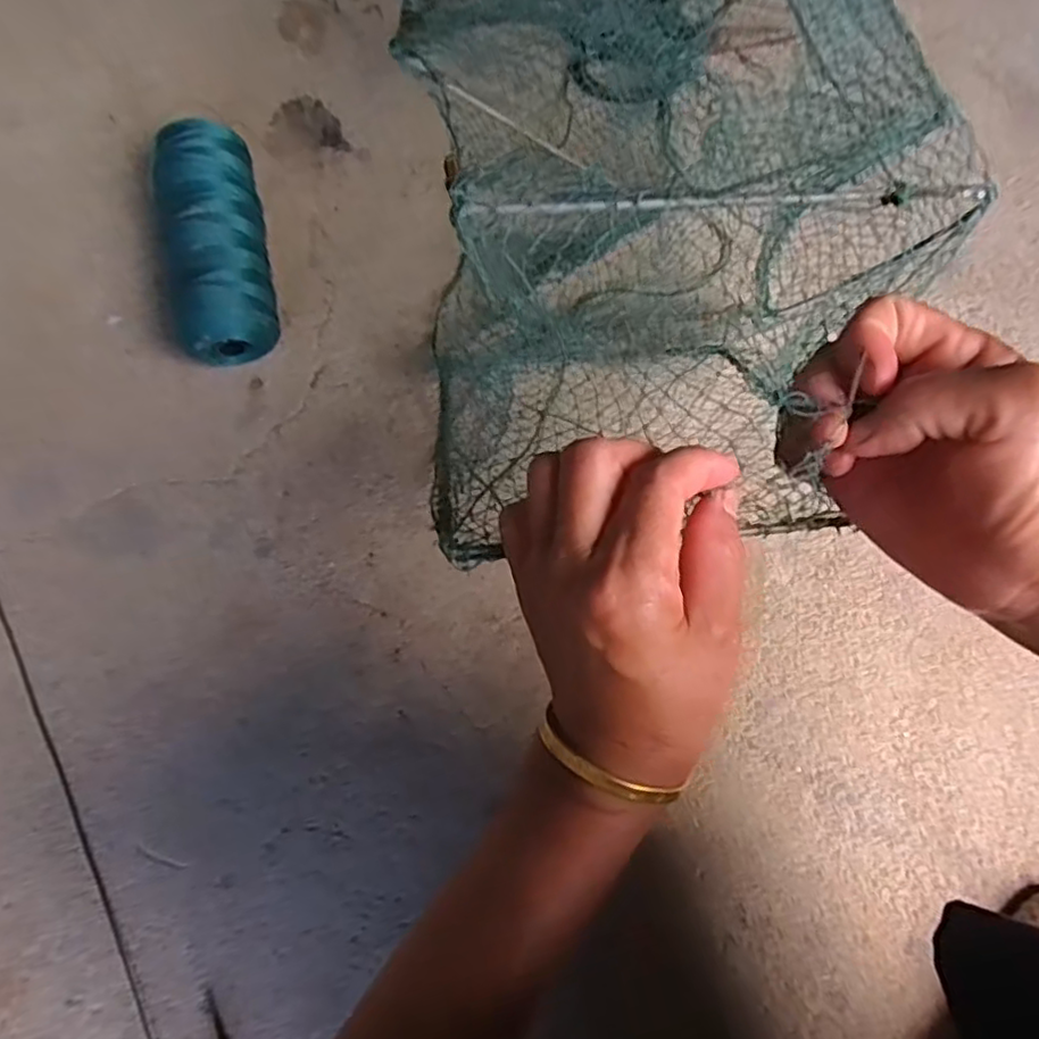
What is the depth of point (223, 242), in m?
0.48
